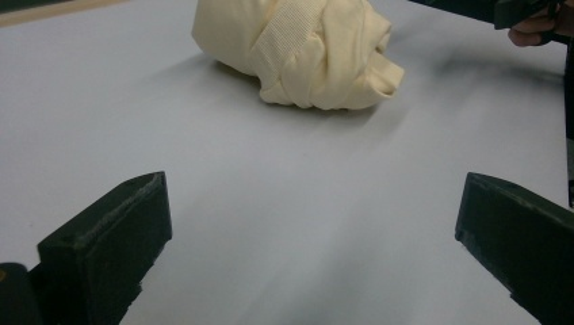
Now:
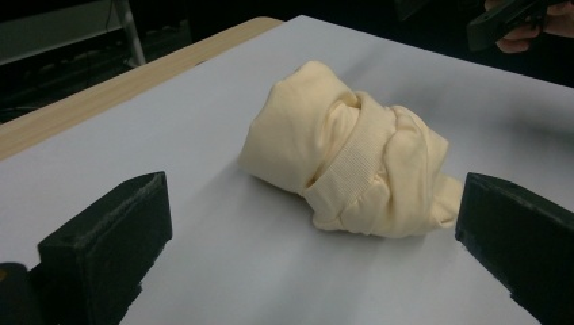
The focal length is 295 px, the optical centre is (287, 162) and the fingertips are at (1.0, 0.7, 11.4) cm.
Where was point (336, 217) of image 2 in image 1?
[277, 79]
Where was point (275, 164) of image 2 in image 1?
[223, 27]
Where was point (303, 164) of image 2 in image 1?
[248, 23]
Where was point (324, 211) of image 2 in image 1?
[266, 75]
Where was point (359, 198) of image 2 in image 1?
[296, 54]
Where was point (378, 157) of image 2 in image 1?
[316, 17]
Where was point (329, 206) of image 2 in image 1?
[270, 66]
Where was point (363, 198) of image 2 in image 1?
[299, 54]
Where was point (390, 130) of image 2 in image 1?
out of view
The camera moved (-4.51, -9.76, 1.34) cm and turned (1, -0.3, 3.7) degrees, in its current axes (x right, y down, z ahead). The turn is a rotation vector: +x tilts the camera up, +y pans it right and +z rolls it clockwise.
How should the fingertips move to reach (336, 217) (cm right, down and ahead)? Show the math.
Same point in image 1: (277, 79)
Lens distortion: small
With the camera's turn undone = (277, 79) rotated by (-1, 0.3, -3.7) degrees = (273, 85)
Shift in y = 85 - 217 = -132 px
Pixels from centre = 85 - 162 = -77 px
Depth = (focal length × move down - pixels from centre × move ahead) / shift = (295 × (-9.76) - (-77) × 1.34) / (-132) = (-2879.2 - (-103.18)) / (-132) = -2776.02 / (-132) = 21.0 cm
Right of the camera = (x - centre x) × depth / focal length = (336 - 287) × 21.0 / 295 = 3.5 cm
Down from the camera = (y - centre y) × depth / focal length = (217 - 162) × 21.0 / 295 = 3.9 cm
From the fingertips = (right, down, depth) - fingertips = (3.5, 3.9, 21.0) - (1.0, 0.7, 11.4) = (2.5, 3.2, 9.6) cm
Would closing now pinch that exact spot? no
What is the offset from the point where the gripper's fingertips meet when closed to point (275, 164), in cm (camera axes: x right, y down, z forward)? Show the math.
Same point in image 1: (223, 27)
Lens distortion: small
With the camera's turn undone = (223, 27) rotated by (-1, 0.3, -3.7) degrees = (217, 38)
Shift in y = 38 - 164 = -126 px
Pixels from centre = 38 - 162 = -124 px
Depth = (focal length × move down - pixels from centre × move ahead) / shift = (295 × (-9.76) - (-124) × 1.34) / (-126) = (-2879.2 - (-166.16)) / (-126) = -2713.04 / (-126) = 21.5 cm
Right of the camera = (x - centre x) × depth / focal length = (275 - 287) × 21.5 / 295 = -0.9 cm
Down from the camera = (y - centre y) × depth / focal length = (164 - 162) × 21.5 / 295 = 0.1 cm
From the fingertips = (right, down, depth) - fingertips = (-0.9, 0.1, 21.5) - (1.0, 0.7, 11.4) = (-1.9, -0.6, 10.1) cm
Would closing now pinch that exact spot? no
